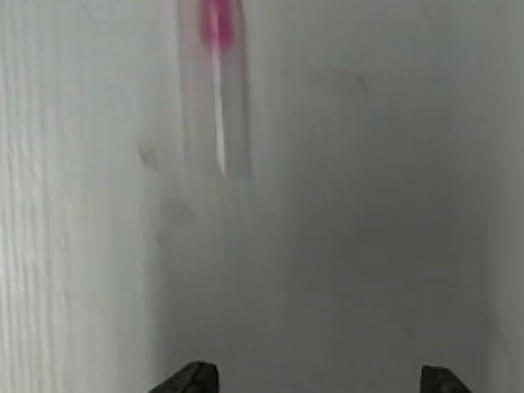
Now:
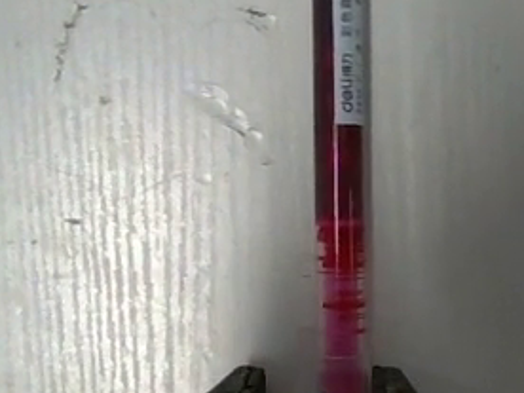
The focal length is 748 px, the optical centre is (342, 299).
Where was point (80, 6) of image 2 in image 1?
out of view
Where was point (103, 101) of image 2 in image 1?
out of view
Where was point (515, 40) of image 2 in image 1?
out of view
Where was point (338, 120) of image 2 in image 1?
out of view
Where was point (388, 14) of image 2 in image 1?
out of view
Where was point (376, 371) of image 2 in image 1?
on the gripper
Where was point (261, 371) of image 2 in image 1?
on the gripper
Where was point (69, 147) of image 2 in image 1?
out of view
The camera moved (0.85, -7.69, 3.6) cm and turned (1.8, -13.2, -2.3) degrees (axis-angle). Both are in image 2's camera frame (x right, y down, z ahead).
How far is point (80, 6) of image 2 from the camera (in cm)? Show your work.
Match in image 1: out of view, so can't triangulate
Depth ≈ 14.0 cm
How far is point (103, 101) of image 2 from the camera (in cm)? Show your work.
Match in image 1: out of view, so can't triangulate
Depth ≈ 14.3 cm
